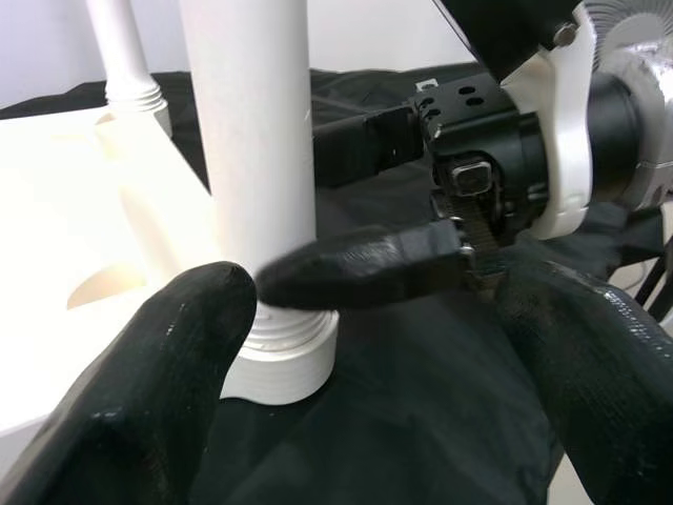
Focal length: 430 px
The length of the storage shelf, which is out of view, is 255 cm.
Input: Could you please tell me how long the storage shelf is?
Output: The storage shelf is 255 cm long.
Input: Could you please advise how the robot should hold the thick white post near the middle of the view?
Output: Firmly, around its smooth shaft
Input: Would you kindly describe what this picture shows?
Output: A robot's dark gripper fingers are close to a white cylindrical post screwed into a white panel, with another robotic gripper nearby and black cloth behind.
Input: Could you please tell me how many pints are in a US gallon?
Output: There are 8 pints in a US gallon.
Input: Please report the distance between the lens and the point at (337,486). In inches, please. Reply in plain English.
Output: The estimated depth of the point at (337,486) from the camera is 7.2 inches.
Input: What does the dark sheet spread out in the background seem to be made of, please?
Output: It seems to be made of black fabric.
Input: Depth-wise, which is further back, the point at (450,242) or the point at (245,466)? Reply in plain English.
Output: Between the point at (450,242) and the point at (245,466), the greater distance from the camera belongs to the point at (245,466).
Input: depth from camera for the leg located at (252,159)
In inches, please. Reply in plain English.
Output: The picture puts the leg located at (252,159) at a depth of 5.4 inches.
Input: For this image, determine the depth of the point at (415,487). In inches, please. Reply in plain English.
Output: Looking through the camera, the point at (415,487) is about 7.2 inches away.
